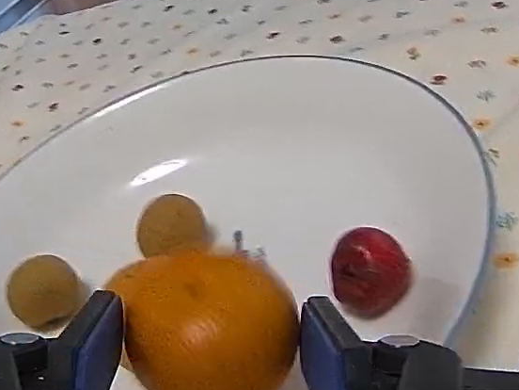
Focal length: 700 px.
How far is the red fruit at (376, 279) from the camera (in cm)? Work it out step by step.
True span ~ 2.5 cm
Endpoints: (338, 241), (398, 301)
Span in the image = sqrt((398 - 338)**2 + (301 - 241)**2) = 85 px
Distance = focal length * true span / span in the image = 700 * 2.5 / 85 = 20.6 cm
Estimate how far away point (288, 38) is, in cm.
39.0
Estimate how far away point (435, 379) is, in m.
0.086
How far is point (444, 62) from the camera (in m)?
0.306
